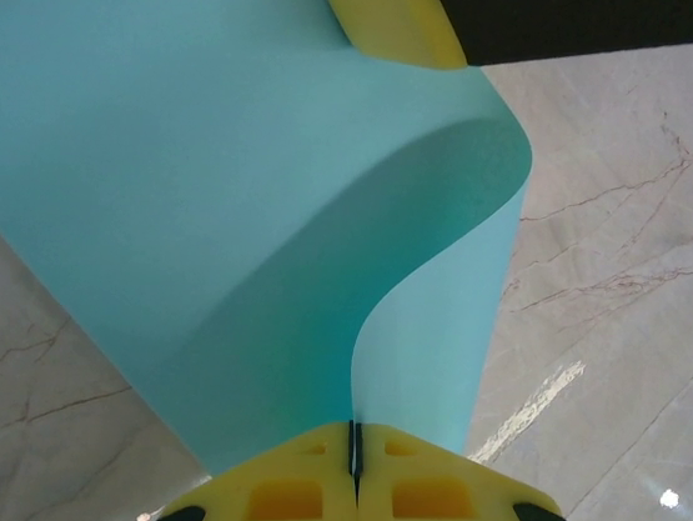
The camera sees the spot at pixel (x=577, y=321) at a depth of 14.1 centimetres.
The spot at pixel (x=127, y=354) appears at a camera distance of 8.9 centimetres.
The spot at pixel (x=41, y=351) is at a depth of 8.5 centimetres.
The spot at pixel (x=473, y=215) is at a depth of 11.0 centimetres.
Straight-line distance, the spot at pixel (x=627, y=445) to the spot at pixel (x=127, y=354): 15.5 centimetres.
Taking depth into account, the spot at pixel (x=94, y=495) and the spot at pixel (x=577, y=321) are 12.8 centimetres apart.
